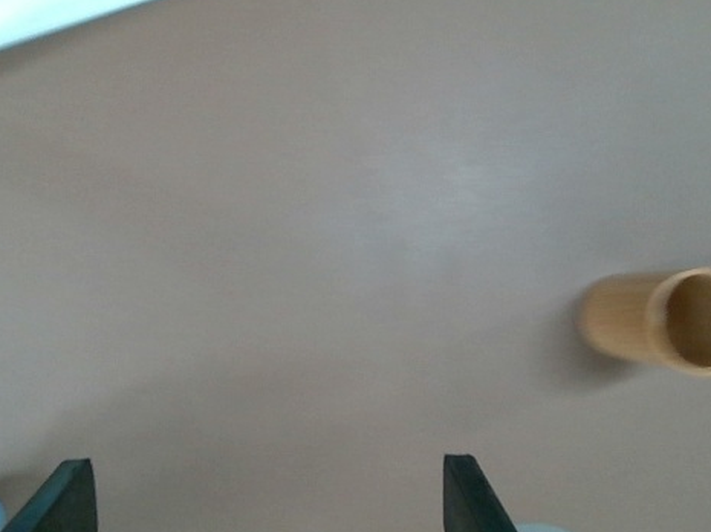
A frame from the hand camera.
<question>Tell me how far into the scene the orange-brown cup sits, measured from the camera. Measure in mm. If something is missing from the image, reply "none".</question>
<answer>543 millimeters</answer>
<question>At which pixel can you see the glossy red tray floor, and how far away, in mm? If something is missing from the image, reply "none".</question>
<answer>none</answer>
